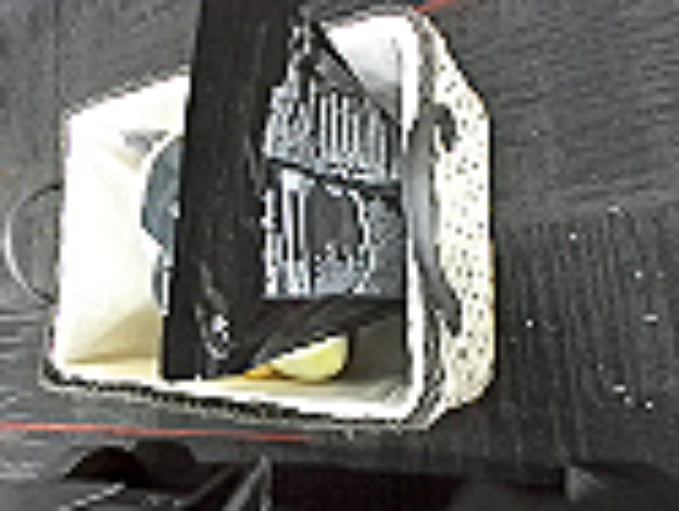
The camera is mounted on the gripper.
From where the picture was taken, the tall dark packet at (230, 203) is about 26.4 centimeters away.
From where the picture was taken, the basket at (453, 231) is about 35.7 centimeters away.
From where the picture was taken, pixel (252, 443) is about 54.5 centimeters away.
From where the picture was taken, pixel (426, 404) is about 28.8 centimeters away.
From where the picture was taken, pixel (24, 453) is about 72.8 centimeters away.
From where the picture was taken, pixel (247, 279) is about 27.1 centimeters away.
